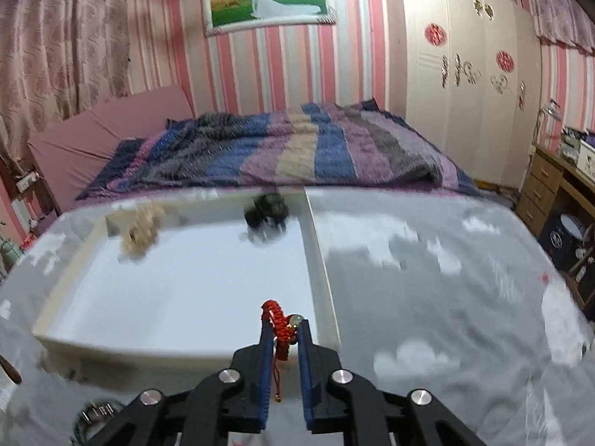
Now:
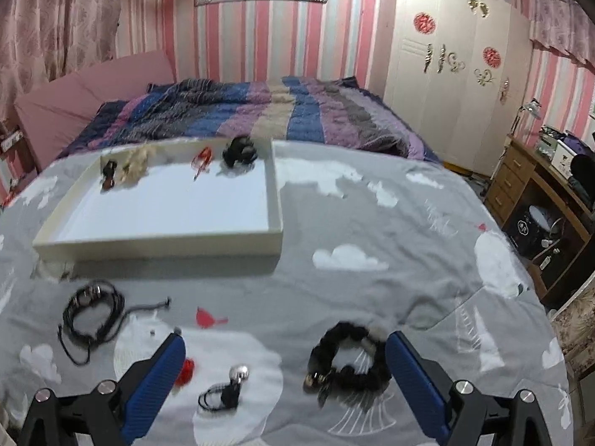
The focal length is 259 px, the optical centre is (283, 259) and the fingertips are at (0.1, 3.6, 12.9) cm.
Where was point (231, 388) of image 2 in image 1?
out of view
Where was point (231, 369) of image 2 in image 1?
out of view
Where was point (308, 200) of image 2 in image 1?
[360, 275]
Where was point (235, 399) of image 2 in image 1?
out of view
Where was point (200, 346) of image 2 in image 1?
out of view
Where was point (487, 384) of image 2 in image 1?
out of view
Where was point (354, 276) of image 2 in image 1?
[423, 384]
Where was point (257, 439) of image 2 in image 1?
out of view
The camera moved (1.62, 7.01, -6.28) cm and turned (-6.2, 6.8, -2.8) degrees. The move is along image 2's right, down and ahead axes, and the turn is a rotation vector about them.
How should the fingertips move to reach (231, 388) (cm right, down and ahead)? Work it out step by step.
Same point in image 1: out of view, so can't triangulate
Depth ≈ 16.8 cm
Right of the camera ≈ -3.8 cm
Down from the camera ≈ 9.3 cm
From the fingertips = (right, down, depth) − fingertips = (-3.8, 9.3, 16.8) − (0.1, 3.6, 12.9) = (-3.9, 5.7, 3.9) cm
Between the fingers? no
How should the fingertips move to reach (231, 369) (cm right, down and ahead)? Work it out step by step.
Same point in image 1: out of view, so can't triangulate
Depth ≈ 18.6 cm
Right of the camera ≈ -4.0 cm
Down from the camera ≈ 8.5 cm
From the fingertips = (right, down, depth) − fingertips = (-4.0, 8.5, 18.6) − (0.1, 3.6, 12.9) = (-4.1, 4.9, 5.7) cm
Between the fingers? no
